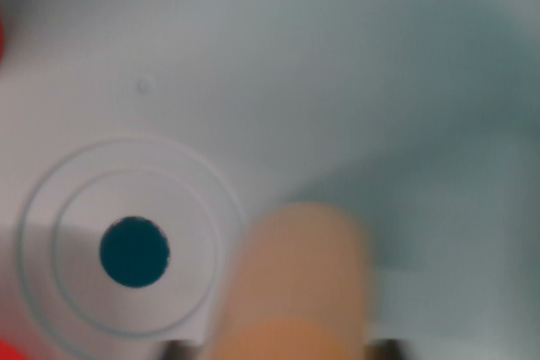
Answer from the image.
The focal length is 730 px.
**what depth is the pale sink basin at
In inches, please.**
7.0 inches.

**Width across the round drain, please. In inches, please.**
2.3 inches.

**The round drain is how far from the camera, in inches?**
7.3 inches.

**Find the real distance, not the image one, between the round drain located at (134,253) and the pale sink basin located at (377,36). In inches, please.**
3.2 inches.

